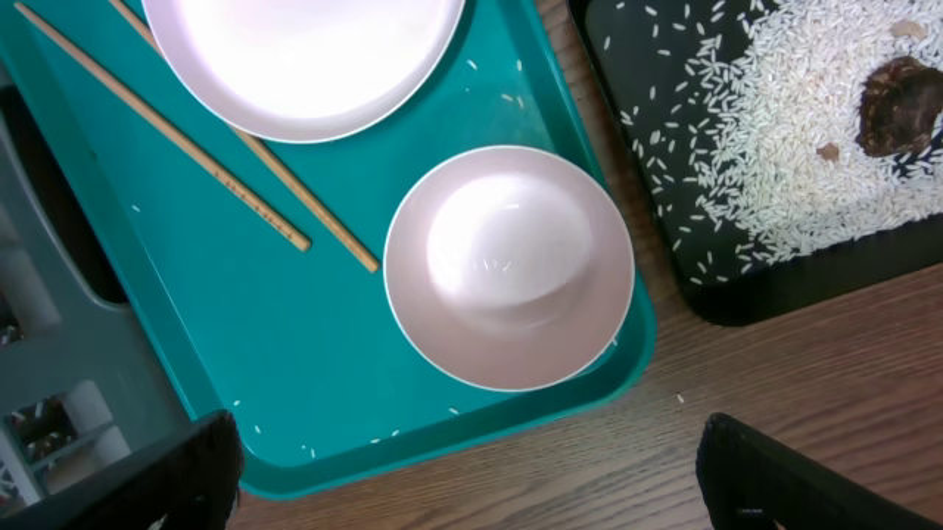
Q: Is the bowl at pixel (509, 264) sitting left or right of the fingertips? Tell me briefly.
A: Right, that's it.
Q: Check the distance from my fingertips to the teal tray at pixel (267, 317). Roughly is fine. Answer in a sentence.
A: The fingertips are 25 cm from the teal tray.
Q: Looking down the gripper's axis, how far ahead of the tips is the bowl at pixel (509, 264)? Roughly is fine. Tell me briefly.
A: 18 cm from the fingertips.
